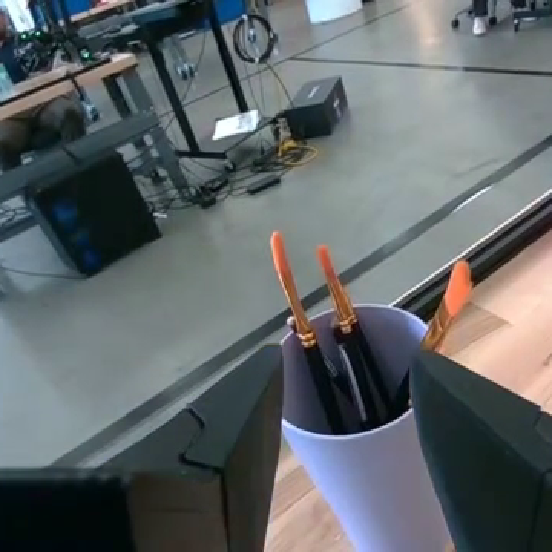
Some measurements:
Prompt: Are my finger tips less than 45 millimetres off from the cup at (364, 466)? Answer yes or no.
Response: no

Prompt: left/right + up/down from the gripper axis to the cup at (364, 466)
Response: right: 14 millimetres / down: 81 millimetres

